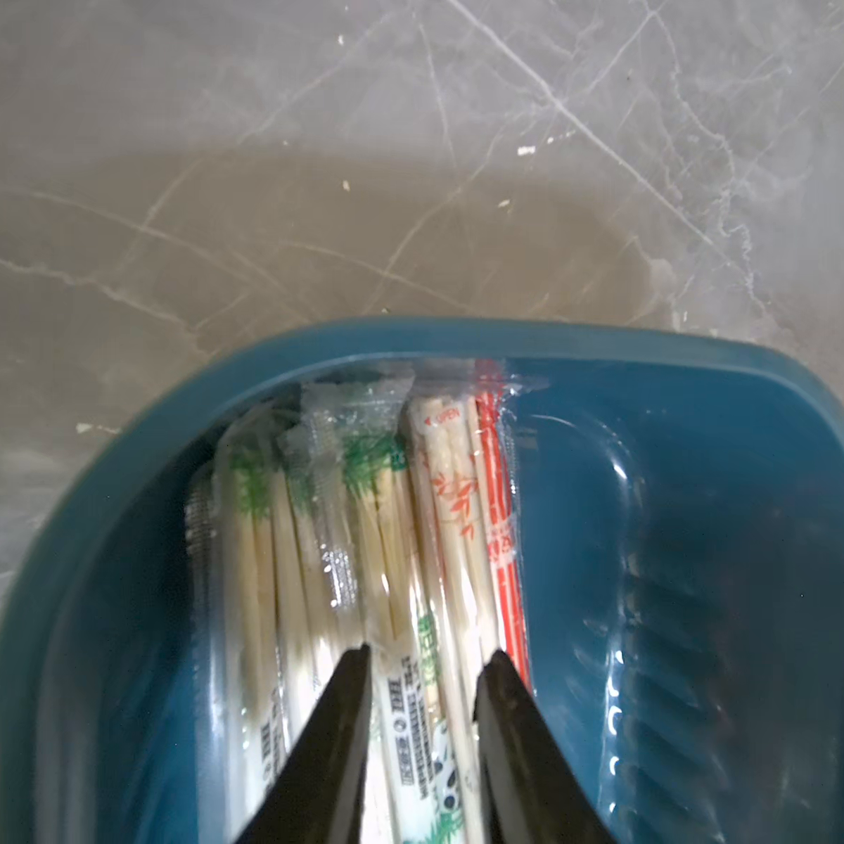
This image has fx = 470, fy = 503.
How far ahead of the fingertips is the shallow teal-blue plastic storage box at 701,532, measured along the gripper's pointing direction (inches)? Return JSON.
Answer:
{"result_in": 1.7}
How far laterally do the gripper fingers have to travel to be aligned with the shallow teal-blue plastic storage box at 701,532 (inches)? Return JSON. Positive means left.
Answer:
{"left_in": -3.2}
